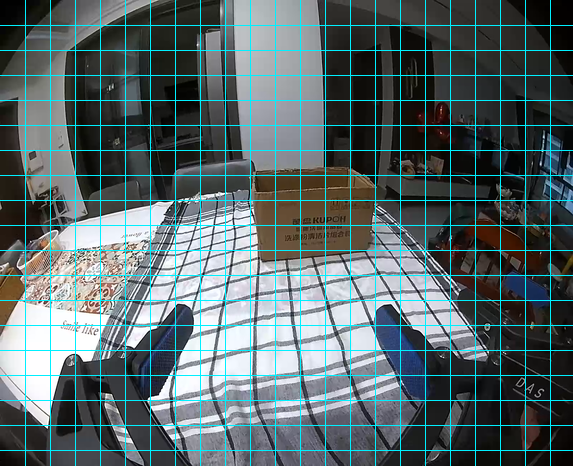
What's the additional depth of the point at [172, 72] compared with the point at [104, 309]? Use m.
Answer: Around 2.047 m
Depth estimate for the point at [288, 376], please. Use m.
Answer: Around 0.252 m
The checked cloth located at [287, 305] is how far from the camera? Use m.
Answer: Around 0.360 m
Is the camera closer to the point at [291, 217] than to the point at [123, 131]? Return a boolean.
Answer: True
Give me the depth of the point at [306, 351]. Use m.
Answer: Around 0.285 m
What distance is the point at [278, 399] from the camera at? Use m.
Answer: Around 0.226 m
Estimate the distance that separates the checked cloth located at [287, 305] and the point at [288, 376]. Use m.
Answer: Around 0.130 m
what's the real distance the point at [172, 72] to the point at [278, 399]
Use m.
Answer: Around 4.073 m
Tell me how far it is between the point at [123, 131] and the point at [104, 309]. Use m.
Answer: Around 1.690 m
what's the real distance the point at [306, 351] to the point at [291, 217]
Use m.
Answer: Around 0.233 m
